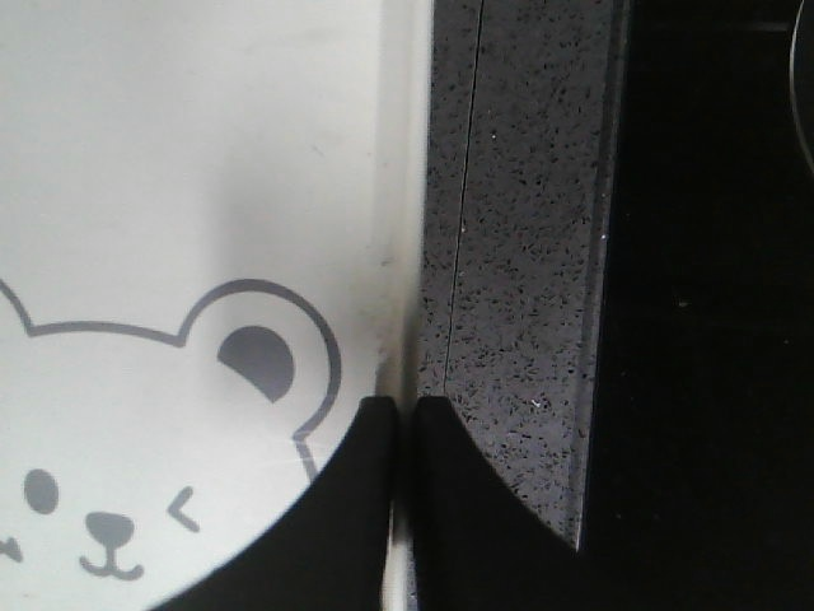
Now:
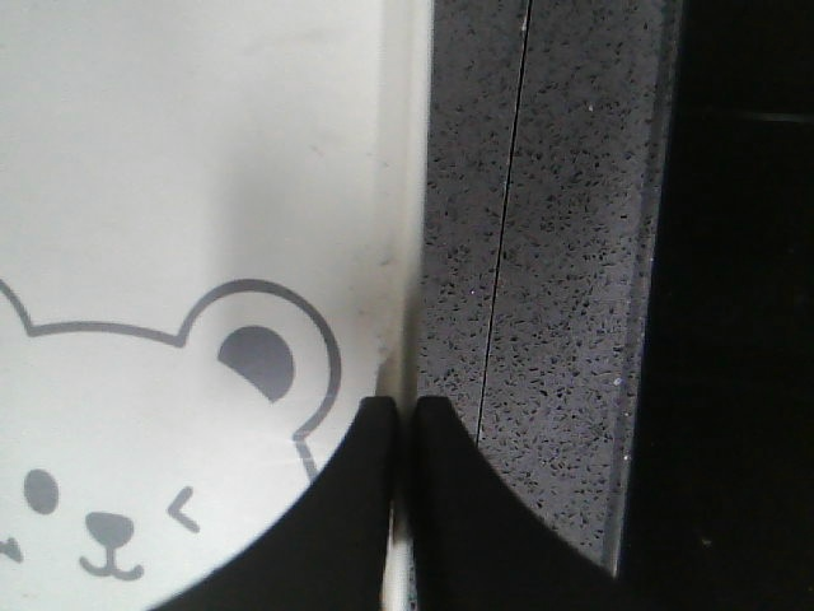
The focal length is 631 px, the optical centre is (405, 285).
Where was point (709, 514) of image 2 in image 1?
[683, 280]
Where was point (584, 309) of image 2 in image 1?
[561, 99]
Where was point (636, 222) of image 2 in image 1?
[610, 10]
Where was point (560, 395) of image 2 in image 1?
[538, 183]
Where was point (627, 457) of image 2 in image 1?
[604, 237]
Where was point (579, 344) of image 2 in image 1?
[556, 133]
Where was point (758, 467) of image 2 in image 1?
[731, 231]
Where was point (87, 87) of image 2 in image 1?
out of view
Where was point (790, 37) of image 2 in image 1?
out of view
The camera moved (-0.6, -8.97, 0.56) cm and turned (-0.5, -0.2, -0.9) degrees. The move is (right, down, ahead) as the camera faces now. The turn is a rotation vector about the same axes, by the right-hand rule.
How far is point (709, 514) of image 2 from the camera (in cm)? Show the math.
Same point in image 1: (683, 280)
Lens distortion: small
With the camera's turn undone = (683, 280) rotated by (0.5, 0.2, 0.9) degrees = (686, 279)
Disparity in y = 279 - 514 = -235 px
Pixels from centre = 279 - 285 = -6 px
Depth = (focal length * move down - pixels from centre * move ahead) / disparity = (631 * (-8.97) - (-6) * 0.56) / (-235) = (-5660.07 - (-3.36)) / (-235) = -5656.71 / (-235) = 24.1 cm
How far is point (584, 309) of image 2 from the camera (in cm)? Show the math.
Same point in image 1: (561, 99)
Lens distortion: small
With the camera's turn undone = (561, 99) rotated by (0.5, 0.2, 0.9) degrees = (567, 95)
Disparity in y = 95 - 309 = -214 px
Pixels from centre = 95 - 285 = -190 px
Depth = (focal length * move down - pixels from centre * move ahead) / disparity = (631 * (-8.97) - (-190) * 0.56) / (-214) = (-5660.07 - (-106.4)) / (-214) = -5553.67 / (-214) = 26.0 cm
